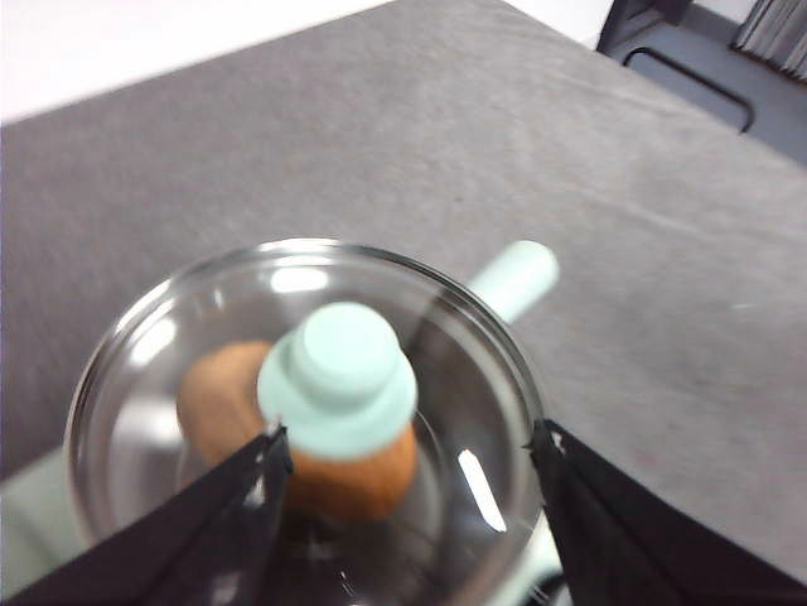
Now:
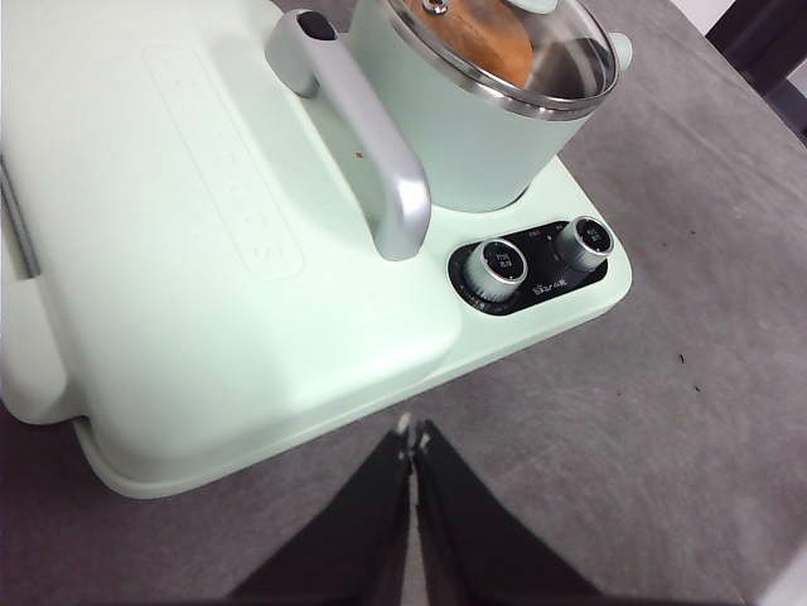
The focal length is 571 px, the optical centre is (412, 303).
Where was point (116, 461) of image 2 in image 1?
out of view
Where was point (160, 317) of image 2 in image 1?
out of view
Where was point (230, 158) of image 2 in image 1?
out of view
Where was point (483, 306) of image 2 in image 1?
out of view
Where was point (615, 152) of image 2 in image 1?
[569, 305]
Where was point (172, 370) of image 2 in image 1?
out of view
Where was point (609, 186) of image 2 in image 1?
[579, 368]
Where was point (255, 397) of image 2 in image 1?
out of view
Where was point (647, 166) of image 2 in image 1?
[614, 304]
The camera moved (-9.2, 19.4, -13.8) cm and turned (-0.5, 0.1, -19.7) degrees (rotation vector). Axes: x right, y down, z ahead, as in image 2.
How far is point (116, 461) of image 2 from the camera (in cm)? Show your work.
Match in image 1: out of view, so can't triangulate
Depth ≈ 20.7 cm
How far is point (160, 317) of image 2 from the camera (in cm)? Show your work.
Match in image 1: out of view, so can't triangulate
Depth ≈ 22.0 cm
